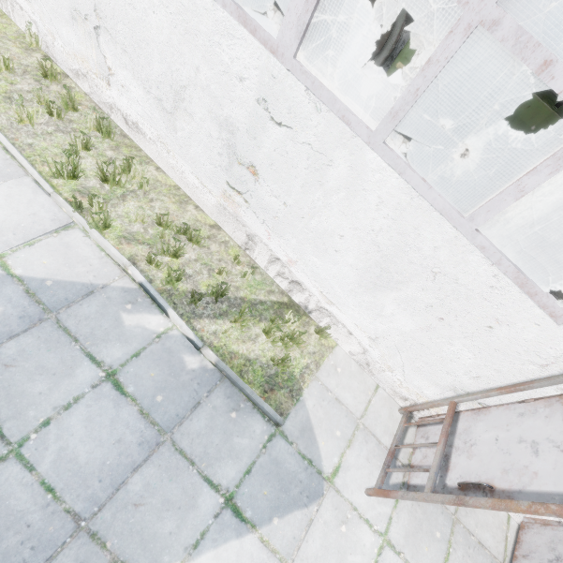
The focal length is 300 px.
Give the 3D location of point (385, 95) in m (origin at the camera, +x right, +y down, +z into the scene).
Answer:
(2.93, -5.25, 8.60)

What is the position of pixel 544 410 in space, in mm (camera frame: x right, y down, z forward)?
(3021, 1488, 3445)

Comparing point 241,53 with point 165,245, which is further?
point 165,245

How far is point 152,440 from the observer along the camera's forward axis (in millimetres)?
3367

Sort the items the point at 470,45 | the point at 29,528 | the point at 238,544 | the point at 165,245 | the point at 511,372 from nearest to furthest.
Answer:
the point at 29,528 < the point at 238,544 < the point at 511,372 < the point at 165,245 < the point at 470,45

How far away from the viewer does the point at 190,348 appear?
4.06m

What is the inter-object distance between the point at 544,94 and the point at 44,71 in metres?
12.4

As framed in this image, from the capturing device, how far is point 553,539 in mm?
4360

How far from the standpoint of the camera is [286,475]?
3.79m

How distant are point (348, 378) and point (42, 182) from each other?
540 centimetres

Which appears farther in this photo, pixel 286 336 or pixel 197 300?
pixel 286 336

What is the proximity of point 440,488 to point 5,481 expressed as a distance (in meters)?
4.86

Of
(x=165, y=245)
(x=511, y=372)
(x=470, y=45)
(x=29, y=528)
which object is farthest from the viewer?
(x=470, y=45)

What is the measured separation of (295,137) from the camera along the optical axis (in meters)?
3.62

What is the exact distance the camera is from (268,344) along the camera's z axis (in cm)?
460

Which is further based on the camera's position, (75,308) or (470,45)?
(470,45)

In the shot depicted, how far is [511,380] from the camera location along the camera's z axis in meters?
3.67

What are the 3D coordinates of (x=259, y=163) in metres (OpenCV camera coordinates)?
(-0.31, -1.61, 4.13)

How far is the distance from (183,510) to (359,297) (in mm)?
3348

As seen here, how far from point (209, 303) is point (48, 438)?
2355 mm

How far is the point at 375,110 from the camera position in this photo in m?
8.95

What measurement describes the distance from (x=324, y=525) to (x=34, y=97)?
7770 mm

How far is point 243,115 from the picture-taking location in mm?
3879
